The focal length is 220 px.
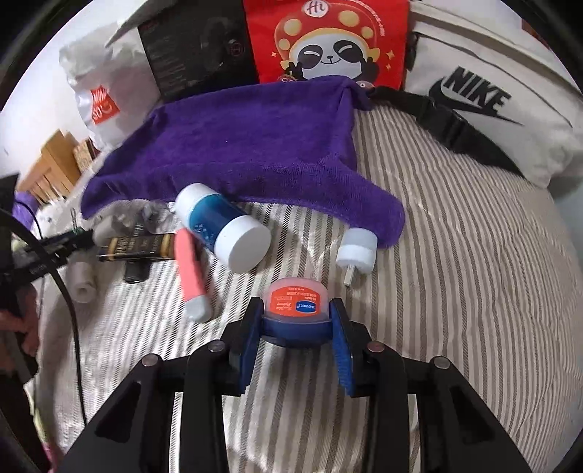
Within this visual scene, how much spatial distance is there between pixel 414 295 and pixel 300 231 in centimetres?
9.1

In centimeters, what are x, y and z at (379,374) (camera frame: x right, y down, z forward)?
(2.8, 4.3, 6.3)

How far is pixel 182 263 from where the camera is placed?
14.6 cm

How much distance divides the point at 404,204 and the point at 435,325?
9.9 cm

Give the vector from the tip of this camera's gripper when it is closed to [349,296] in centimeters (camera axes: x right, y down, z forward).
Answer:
(3.2, -0.6, 0.3)

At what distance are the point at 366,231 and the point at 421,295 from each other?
0.055 m

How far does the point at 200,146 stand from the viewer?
24.2 centimetres

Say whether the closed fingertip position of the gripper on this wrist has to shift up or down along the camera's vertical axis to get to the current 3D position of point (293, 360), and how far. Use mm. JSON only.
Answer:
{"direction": "down", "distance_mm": 28}

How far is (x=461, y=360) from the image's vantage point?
0.098 meters

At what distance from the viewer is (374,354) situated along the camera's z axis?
0.073 meters

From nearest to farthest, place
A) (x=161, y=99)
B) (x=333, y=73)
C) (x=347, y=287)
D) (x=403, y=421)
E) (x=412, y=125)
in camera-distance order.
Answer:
(x=403, y=421), (x=347, y=287), (x=412, y=125), (x=333, y=73), (x=161, y=99)

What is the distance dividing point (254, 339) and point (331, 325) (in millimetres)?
39

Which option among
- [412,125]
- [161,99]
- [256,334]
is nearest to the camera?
[256,334]

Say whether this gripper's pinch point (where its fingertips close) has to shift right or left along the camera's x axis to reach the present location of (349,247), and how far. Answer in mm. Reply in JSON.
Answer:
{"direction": "right", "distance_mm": 30}

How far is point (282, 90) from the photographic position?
0.263 m

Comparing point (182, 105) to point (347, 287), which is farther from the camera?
point (182, 105)

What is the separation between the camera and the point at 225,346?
76mm

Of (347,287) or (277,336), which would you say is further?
(347,287)

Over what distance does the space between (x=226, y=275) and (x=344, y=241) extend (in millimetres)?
83

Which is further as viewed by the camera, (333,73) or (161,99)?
(161,99)

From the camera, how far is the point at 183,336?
128 millimetres

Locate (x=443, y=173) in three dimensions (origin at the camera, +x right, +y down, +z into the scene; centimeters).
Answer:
(15.0, -7.5, 18.3)

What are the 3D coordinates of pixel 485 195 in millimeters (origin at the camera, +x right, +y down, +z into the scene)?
(194, -53, 164)

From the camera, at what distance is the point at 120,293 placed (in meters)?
0.150

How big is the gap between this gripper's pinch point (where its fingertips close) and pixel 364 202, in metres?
0.078

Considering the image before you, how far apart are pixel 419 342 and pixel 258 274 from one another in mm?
113

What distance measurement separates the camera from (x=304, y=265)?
0.147m
